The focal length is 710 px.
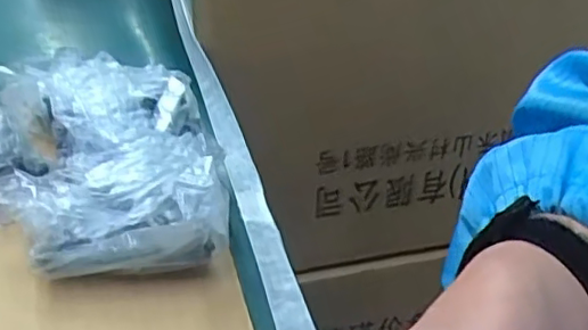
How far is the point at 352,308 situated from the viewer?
2.002ft

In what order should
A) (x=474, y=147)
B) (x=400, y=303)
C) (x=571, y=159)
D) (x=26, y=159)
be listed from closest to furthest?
1. (x=571, y=159)
2. (x=26, y=159)
3. (x=474, y=147)
4. (x=400, y=303)

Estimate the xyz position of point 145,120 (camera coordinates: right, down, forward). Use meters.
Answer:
(-0.074, -0.022, 0.354)

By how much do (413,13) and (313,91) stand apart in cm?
9.4

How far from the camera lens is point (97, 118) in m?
0.34

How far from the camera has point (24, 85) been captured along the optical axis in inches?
13.91

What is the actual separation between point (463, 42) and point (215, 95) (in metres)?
0.21

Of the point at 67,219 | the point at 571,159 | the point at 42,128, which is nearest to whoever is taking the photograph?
the point at 571,159

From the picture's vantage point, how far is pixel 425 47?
514 millimetres

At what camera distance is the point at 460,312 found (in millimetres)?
172

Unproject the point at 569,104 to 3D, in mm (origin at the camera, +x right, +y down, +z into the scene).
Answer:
(124, -28, 315)

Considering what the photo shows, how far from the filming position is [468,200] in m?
0.27

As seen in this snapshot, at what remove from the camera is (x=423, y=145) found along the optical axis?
523 mm

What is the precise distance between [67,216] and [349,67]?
280 mm

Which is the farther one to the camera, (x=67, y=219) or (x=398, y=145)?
(x=398, y=145)

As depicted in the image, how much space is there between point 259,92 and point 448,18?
0.14m

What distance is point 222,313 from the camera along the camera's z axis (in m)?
0.29

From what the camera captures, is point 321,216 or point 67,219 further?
point 321,216

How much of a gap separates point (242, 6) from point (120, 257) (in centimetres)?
21.9

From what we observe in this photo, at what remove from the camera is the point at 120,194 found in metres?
0.30

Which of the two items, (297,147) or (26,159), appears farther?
(297,147)

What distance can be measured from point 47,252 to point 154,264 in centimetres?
4.2

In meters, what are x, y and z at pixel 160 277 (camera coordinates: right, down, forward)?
(-0.057, 0.048, 0.301)
